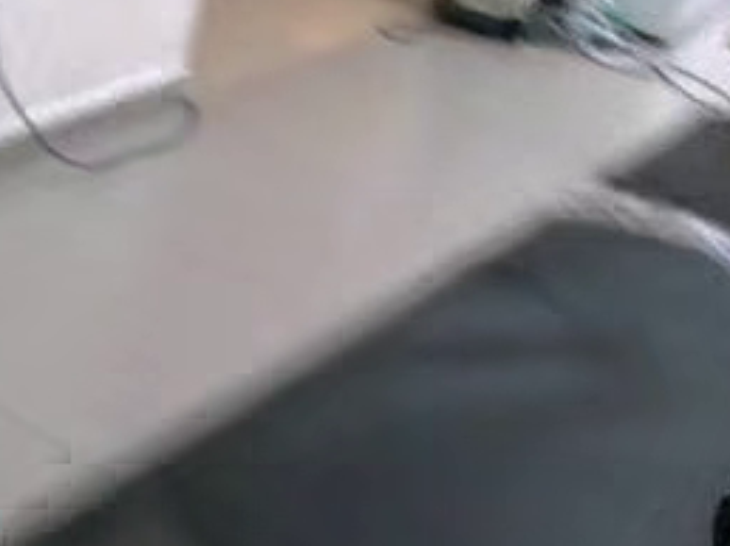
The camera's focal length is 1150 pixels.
Operator: Where along the depth axis is the point at (640, 165), counting from the camera (millimeters)? Answer in a sentence.
Robot: The point at (640, 165) has a depth from the camera of 622 millimetres.
Operator: distance camera the point at (669, 190)
[millimeters] Tell me briefly.
Robot: The point at (669, 190) is at a depth of 596 millimetres.
Operator: Tell me: the point at (669, 321) or the point at (369, 499), which is nearer the camera? Answer in a sentence.
Robot: When the point at (669, 321) and the point at (369, 499) are compared by distance to the camera, the closer is the point at (369, 499).
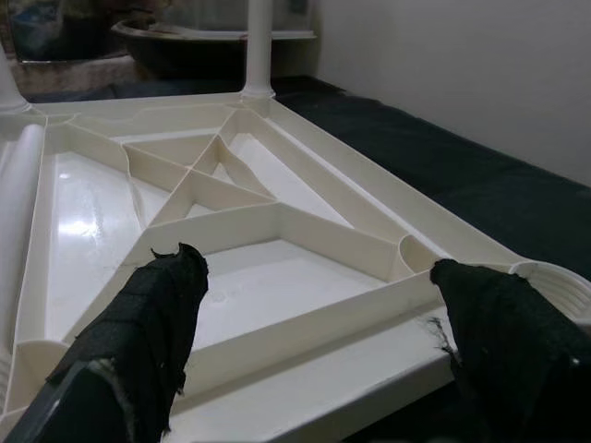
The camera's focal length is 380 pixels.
Operator: Where along the depth axis is the point at (152, 276), counting from the camera (millimeters)? Answer in a sentence.
Robot: The point at (152, 276) has a depth from the camera of 79 millimetres.
Operator: distance camera the point at (227, 245)
[millimeters] Tell me briefly.
Robot: The point at (227, 245) is at a depth of 266 millimetres.
Operator: Tell me: the point at (541, 196) or the point at (285, 328), which is nearer the camera? Answer in a sentence.
Robot: When the point at (541, 196) and the point at (285, 328) are compared by distance to the camera, the closer is the point at (285, 328).
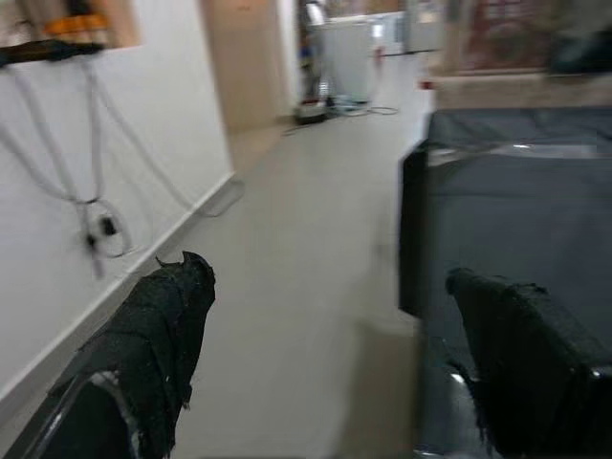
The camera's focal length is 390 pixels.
Operator: Where along the depth axis is the point at (458, 237), counting from the camera (millimeters)? Answer in a sentence.
Robot: The point at (458, 237) has a depth from the camera of 326 millimetres.
Operator: distance camera the point at (444, 142)
[millimeters] Tell me briefly.
Robot: The point at (444, 142) is at a depth of 514 millimetres.
Operator: Tell me: the point at (179, 315) or the point at (59, 201), which is nearer the camera? Answer in a sentence.
Robot: When the point at (179, 315) and the point at (59, 201) are compared by distance to the camera, the closer is the point at (179, 315).
